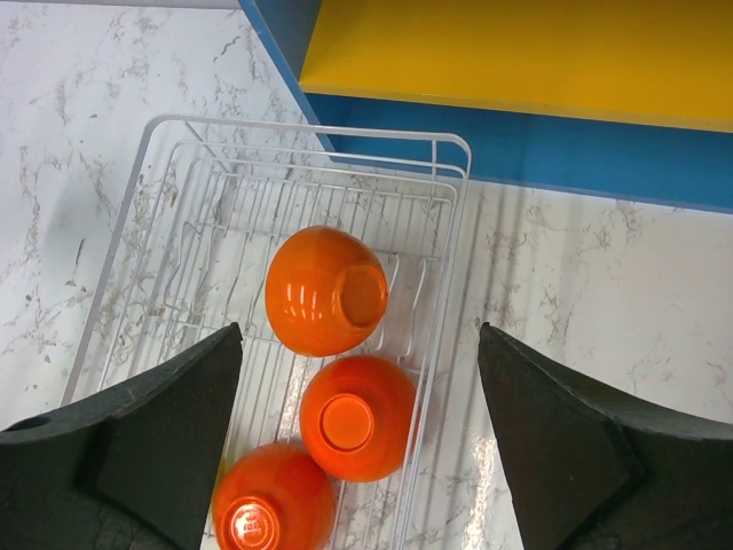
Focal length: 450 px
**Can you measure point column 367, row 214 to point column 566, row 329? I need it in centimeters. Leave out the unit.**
22.7

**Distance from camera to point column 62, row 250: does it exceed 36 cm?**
yes

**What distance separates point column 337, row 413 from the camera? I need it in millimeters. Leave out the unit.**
362

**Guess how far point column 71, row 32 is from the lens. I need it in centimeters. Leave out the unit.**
63.4

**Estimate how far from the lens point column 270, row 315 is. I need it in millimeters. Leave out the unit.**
359

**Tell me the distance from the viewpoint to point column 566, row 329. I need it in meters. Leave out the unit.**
0.416

